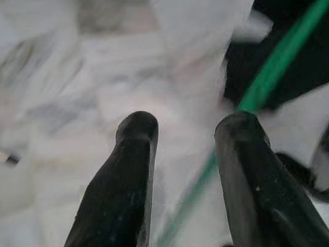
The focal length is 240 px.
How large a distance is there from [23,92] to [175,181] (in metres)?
0.63

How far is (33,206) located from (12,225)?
8.3 cm

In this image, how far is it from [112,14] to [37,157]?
1.936 ft

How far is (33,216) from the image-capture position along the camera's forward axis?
750 millimetres

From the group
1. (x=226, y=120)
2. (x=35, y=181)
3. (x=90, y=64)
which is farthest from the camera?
(x=90, y=64)

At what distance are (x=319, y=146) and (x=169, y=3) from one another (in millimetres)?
746

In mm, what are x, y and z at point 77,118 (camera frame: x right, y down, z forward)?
(-292, -15, 825)

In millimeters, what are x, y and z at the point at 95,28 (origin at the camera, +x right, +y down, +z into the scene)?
(-260, -361, 919)

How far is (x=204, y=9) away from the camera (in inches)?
35.43

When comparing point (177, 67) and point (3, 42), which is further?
point (3, 42)

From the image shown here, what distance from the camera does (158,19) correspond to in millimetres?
906

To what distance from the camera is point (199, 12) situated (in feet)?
2.95

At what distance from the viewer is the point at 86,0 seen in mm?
966

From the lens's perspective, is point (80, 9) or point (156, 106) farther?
point (80, 9)

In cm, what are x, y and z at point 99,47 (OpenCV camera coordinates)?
(-23.8, -28.3, 89.4)

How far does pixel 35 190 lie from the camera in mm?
775

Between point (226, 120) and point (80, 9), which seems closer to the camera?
point (226, 120)

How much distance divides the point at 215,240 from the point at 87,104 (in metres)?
0.58

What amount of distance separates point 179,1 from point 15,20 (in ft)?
2.18

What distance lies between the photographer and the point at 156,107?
0.81 meters

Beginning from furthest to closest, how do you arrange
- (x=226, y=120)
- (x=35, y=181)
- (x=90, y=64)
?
(x=90, y=64)
(x=35, y=181)
(x=226, y=120)

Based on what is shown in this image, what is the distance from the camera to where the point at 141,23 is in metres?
0.91

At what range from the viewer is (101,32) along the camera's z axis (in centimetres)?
91.2
